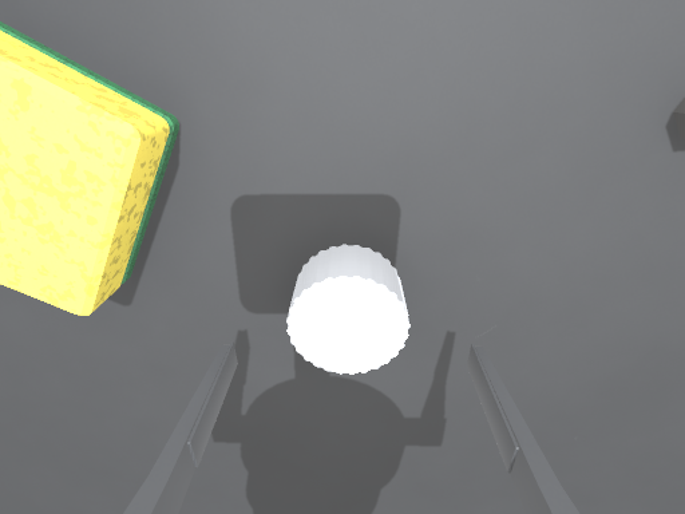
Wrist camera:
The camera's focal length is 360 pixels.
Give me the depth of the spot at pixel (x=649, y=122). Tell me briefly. Estimated at 11.1cm.
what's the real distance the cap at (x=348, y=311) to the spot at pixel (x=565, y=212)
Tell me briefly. Somewhere around 8.2cm.
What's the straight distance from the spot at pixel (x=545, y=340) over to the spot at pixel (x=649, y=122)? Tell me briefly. Roughly 8.6cm in a straight line.
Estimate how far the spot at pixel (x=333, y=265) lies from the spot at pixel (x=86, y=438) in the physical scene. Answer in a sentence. It's about 17.1cm.
